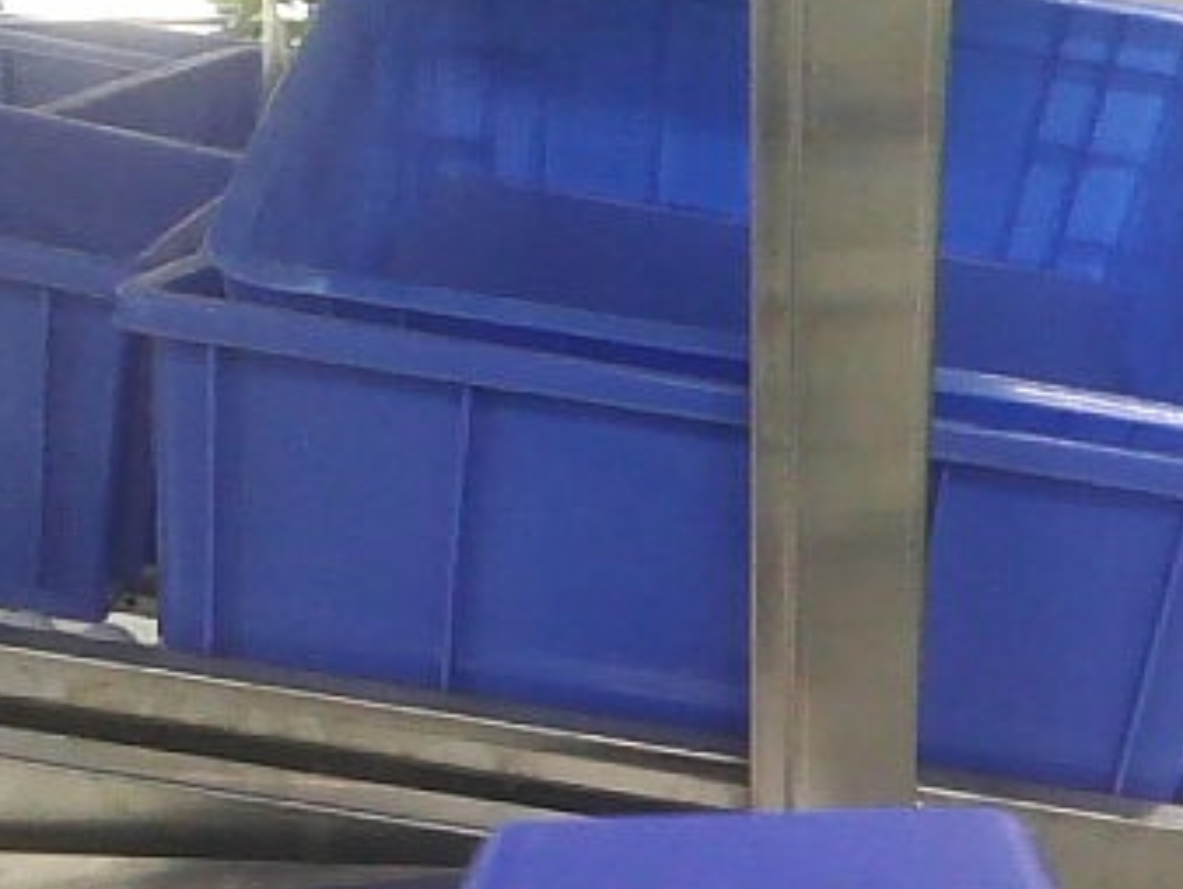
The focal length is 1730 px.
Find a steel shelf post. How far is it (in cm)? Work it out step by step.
Location: (845, 341)
Edge pixels: (750, 364), (932, 364)
Span in the image = 932 - 750 = 182 px
Real span ≈ 6.7 cm
Distance from the camera = focal length × real span / span in the image = 1730 × 6.7 / 182 = 63.7 cm
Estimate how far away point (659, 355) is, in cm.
68.1
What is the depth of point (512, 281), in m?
1.018
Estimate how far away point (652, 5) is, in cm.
97.4
